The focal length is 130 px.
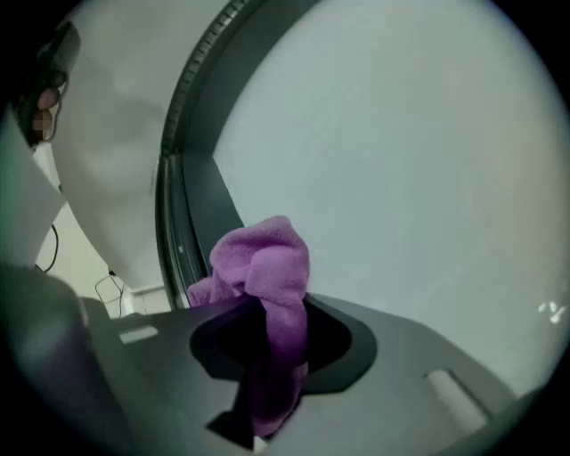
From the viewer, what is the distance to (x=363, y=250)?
0.079 metres

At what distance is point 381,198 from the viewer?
7.1cm

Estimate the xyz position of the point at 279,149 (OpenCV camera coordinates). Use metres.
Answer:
(-0.006, -0.075, 0.121)

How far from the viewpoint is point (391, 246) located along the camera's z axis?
68mm

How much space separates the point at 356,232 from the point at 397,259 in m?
0.031

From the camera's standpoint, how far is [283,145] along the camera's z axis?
0.385 feet

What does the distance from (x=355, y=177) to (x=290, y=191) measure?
0.178 ft

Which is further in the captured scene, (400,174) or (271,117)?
(271,117)

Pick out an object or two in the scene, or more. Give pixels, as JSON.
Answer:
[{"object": "cloth", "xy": [264, 264]}]

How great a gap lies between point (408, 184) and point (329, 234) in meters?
0.060

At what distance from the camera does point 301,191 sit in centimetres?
10.8

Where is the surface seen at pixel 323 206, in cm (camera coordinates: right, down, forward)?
(2.8, -1.5, 9.6)

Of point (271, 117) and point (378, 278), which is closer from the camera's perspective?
point (378, 278)

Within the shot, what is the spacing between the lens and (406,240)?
0.063m

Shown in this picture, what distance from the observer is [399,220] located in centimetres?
6.5

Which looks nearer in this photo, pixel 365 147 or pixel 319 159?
pixel 365 147

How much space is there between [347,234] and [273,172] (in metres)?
0.089

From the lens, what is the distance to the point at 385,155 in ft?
0.215
